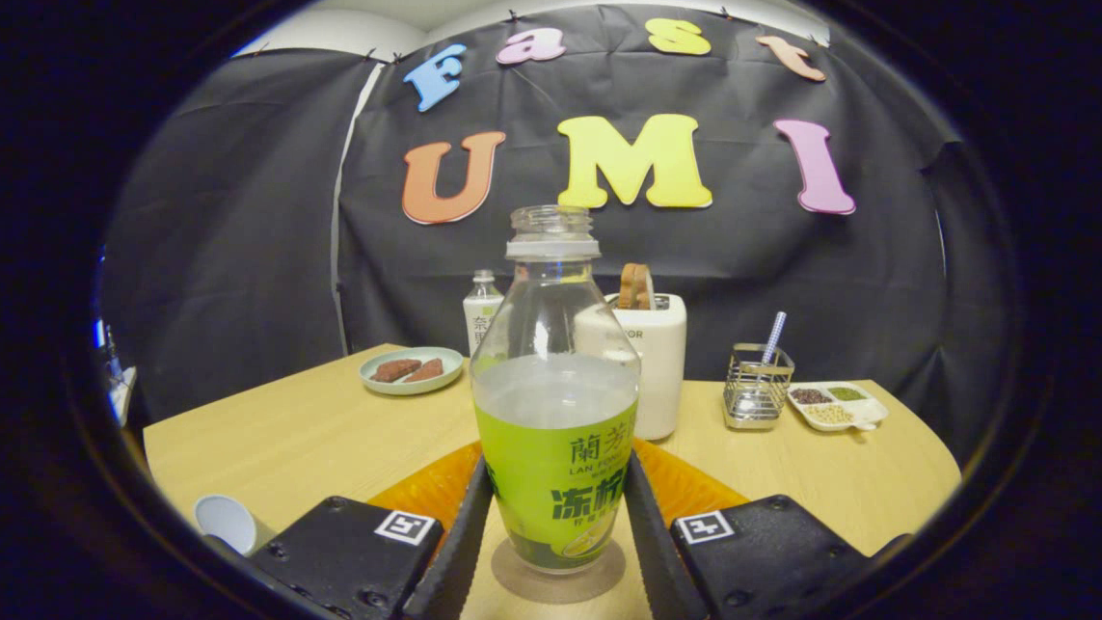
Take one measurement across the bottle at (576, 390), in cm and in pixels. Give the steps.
Real size ≈ 5.7 cm
Endpoints: (472, 383), (638, 395)
Size in the image = √((638 - 472)² + (395 - 383)²) = 166 px
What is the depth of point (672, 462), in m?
0.11
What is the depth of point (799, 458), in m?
0.25
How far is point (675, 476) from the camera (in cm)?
10.2
